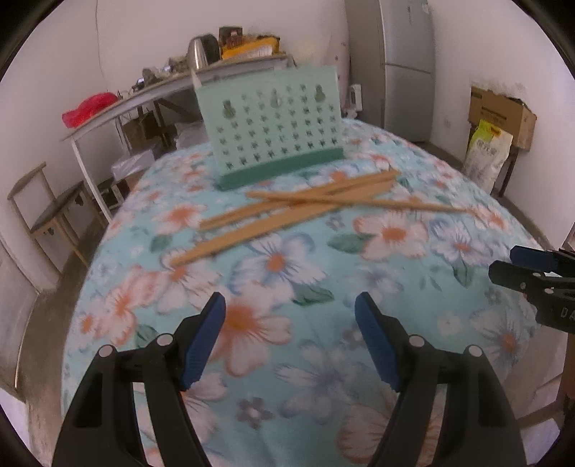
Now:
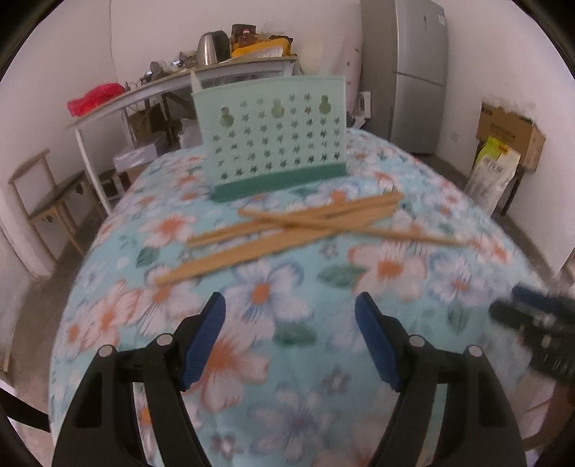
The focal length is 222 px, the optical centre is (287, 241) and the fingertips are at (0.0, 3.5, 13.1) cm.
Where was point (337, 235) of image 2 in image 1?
[342, 209]
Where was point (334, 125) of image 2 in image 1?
[329, 112]
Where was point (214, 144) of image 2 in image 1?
[218, 135]
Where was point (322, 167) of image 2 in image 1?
[321, 152]
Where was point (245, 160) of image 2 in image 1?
[249, 149]
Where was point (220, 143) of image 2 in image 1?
[223, 134]
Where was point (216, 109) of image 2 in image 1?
[218, 102]
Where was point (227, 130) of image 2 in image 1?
[230, 122]
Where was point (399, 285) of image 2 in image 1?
[404, 247]
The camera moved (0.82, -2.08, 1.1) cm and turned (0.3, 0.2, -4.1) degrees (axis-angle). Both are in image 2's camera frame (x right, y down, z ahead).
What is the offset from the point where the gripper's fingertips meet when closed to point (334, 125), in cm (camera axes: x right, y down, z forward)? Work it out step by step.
In image 1: (329, 112)
Lens distortion: too large to triangulate
Depth ≈ 24.2 cm
Right of the camera ≈ 5.7 cm
Down from the camera ≈ -14.4 cm
From the fingertips = (right, down, depth) - fingertips = (5.7, -14.4, 24.2) - (0.0, 3.5, 13.1) = (5.7, -17.9, 11.1) cm
Would closing now pinch that exact spot? no
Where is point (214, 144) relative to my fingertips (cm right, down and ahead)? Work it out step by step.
In image 1: (218, 135)
Lens distortion: too large to triangulate
Depth ≈ 22.2 cm
Right of the camera ≈ -8.2 cm
Down from the camera ≈ -11.0 cm
From the fingertips = (right, down, depth) - fingertips = (-8.2, -11.0, 22.2) - (0.0, 3.5, 13.1) = (-8.2, -14.5, 9.1) cm
Would closing now pinch that exact spot? no
